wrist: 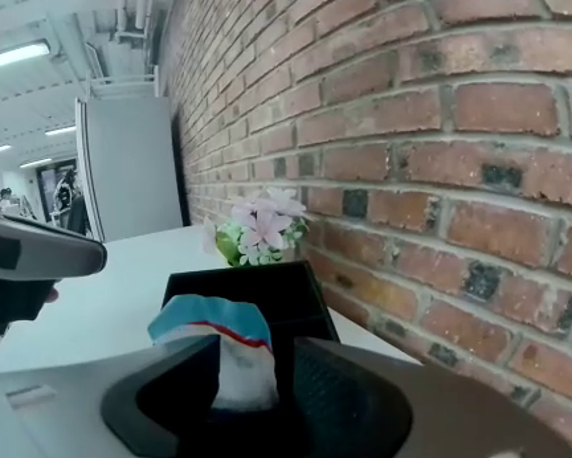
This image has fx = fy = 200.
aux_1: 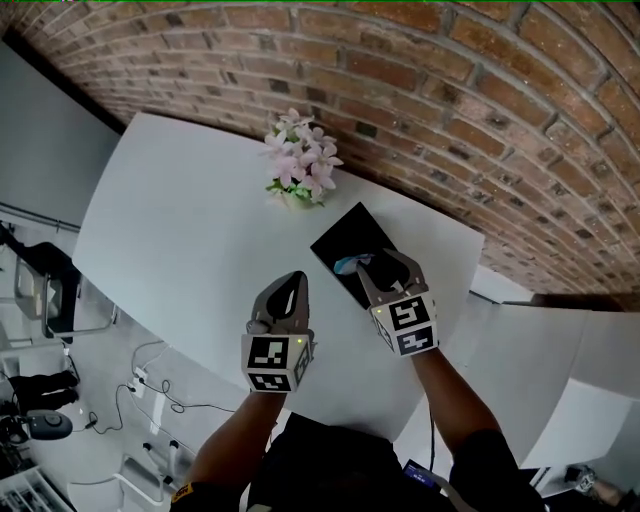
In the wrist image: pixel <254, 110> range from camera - 16.6 inches
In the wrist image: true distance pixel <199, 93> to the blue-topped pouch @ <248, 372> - 36.8 inches
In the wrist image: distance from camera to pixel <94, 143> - 28.5 inches
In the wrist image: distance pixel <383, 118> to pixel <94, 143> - 49.1 inches
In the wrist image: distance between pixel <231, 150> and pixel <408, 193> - 19.3 inches
